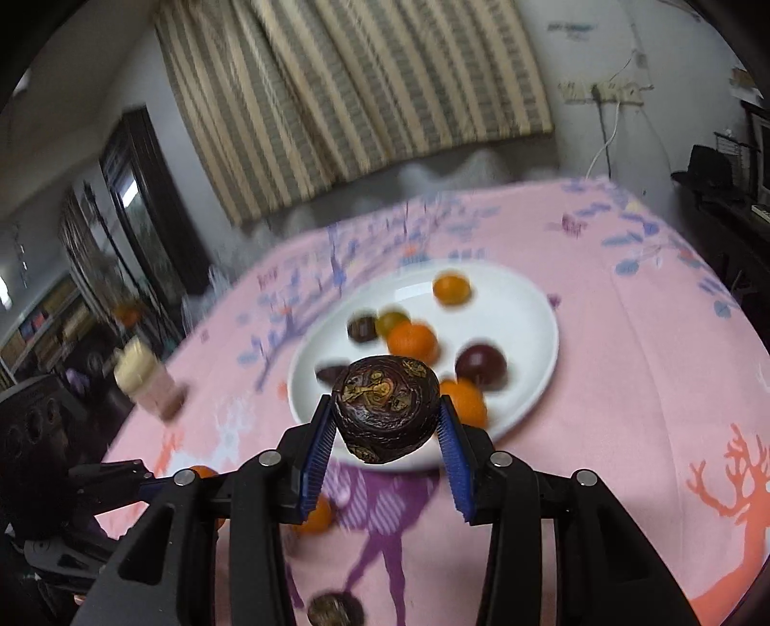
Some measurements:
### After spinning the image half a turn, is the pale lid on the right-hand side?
Yes

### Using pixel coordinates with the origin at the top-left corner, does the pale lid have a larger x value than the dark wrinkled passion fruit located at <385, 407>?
No

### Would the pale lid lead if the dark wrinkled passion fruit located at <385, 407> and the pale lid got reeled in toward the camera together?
No

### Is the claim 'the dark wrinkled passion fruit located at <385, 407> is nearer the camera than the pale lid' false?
No

